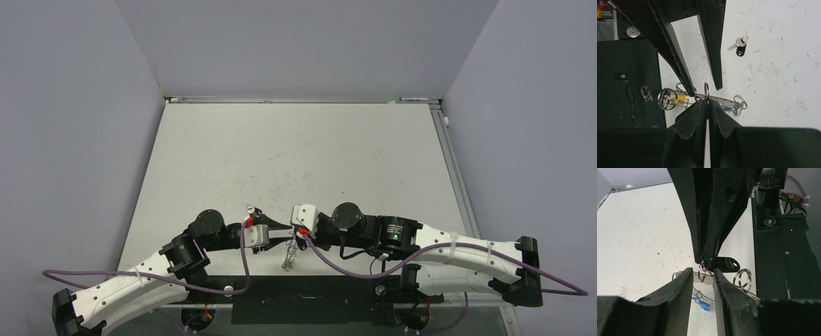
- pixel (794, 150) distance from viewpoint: 30 millimeters.
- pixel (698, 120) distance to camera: 91 millimeters.
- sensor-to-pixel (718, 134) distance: 71 millimeters.
